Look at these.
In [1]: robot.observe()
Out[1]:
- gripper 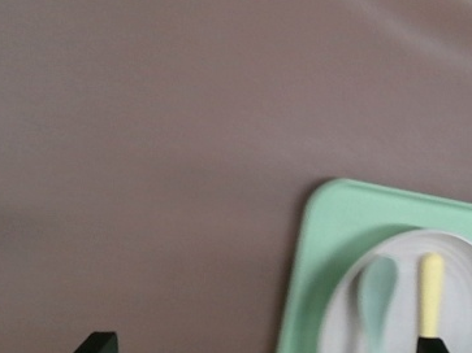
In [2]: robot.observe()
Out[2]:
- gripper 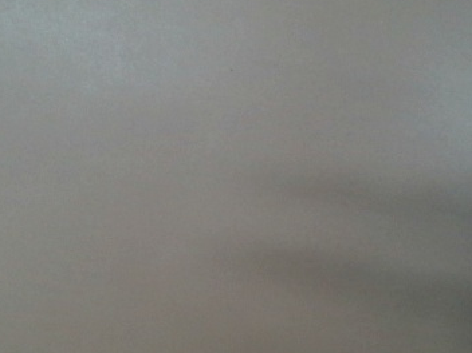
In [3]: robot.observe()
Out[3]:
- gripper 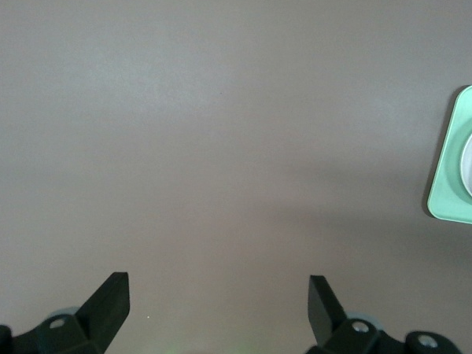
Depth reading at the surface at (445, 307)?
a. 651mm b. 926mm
a. 651mm
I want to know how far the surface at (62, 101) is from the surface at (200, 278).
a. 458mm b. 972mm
a. 458mm
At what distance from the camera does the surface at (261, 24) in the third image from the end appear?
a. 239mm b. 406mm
b. 406mm
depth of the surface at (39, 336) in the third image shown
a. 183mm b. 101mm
b. 101mm
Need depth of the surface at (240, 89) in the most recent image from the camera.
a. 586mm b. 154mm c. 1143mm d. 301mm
a. 586mm
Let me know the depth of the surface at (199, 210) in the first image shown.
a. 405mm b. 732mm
a. 405mm
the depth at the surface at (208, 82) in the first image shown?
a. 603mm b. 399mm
b. 399mm
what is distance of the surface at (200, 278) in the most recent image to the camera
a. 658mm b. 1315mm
a. 658mm
